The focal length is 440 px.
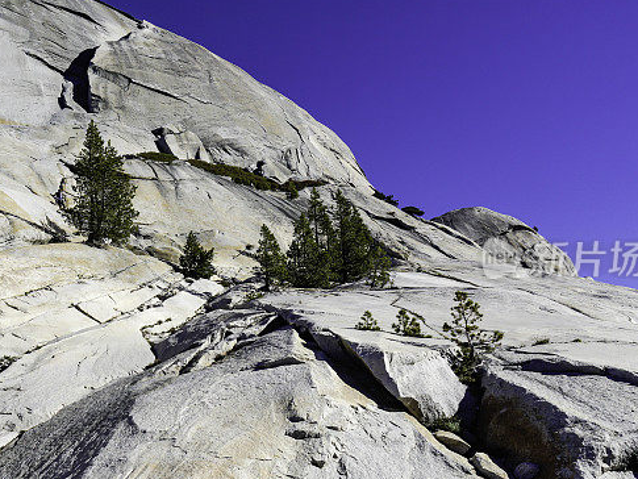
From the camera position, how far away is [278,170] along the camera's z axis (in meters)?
74.8

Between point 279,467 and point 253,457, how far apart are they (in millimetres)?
497

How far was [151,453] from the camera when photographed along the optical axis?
7345 mm

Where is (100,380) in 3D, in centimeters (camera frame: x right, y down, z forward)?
(-717, 464, 1329)

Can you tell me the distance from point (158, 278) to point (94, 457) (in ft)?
71.4

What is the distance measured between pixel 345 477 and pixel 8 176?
135ft

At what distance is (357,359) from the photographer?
1217 centimetres

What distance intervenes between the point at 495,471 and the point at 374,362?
3404 mm

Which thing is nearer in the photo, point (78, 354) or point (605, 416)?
point (605, 416)

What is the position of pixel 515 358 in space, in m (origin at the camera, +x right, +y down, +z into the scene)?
(5.07, 3.21, 12.68)

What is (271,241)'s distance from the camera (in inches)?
1283

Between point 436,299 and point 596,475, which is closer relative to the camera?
point 596,475

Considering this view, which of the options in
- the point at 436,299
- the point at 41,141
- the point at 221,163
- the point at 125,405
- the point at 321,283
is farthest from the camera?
the point at 221,163

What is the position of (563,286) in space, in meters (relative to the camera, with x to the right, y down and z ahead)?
(14.53, 2.95, 29.75)

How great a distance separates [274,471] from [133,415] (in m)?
3.49

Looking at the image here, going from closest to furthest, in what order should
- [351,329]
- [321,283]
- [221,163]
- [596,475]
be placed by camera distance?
[596,475] → [351,329] → [321,283] → [221,163]

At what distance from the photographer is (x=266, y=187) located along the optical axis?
60449 millimetres

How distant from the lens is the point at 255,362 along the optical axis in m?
11.7

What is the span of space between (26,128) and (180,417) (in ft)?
197

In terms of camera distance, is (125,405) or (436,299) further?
(436,299)

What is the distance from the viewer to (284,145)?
265ft

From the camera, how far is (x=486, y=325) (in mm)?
17203

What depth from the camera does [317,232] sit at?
4700 cm
